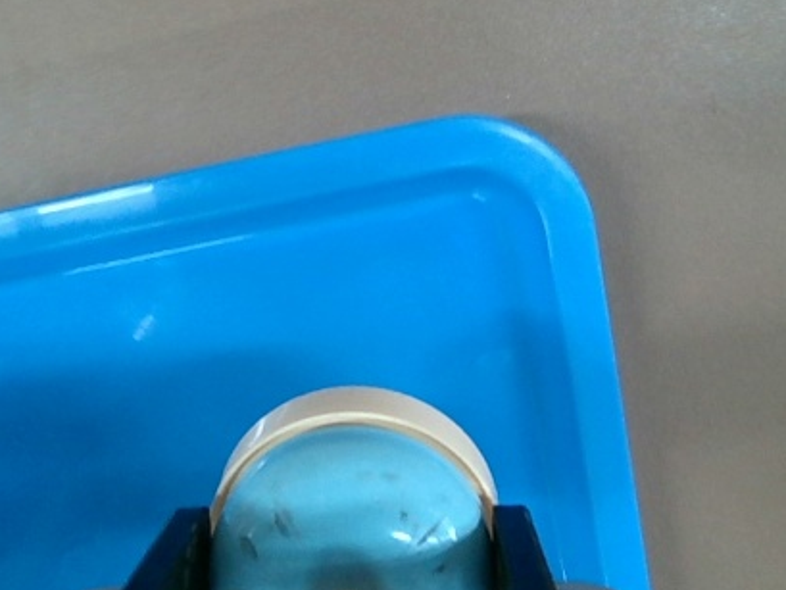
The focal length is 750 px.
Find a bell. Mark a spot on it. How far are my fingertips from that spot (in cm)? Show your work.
Where the fingertips would meet: pixel (349, 539), depth: about 16.4 cm
Bell: pixel (350, 542), depth: about 12.9 cm
Ahead = object depth - fingertip depth = 12.9 - 16.4 = -3.5 cm
Right of the fingertips: about 0.3 cm
Down from the fingertips: about -1.2 cm
Distance = sqrt(ahead^2 + right^2 + down^2) = sqrt((-3.5)^2 + 0.3^2 + (-1.2)^2) = 3.7 cm
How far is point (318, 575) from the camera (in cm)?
12.8
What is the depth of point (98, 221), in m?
0.22
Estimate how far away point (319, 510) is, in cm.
13.1
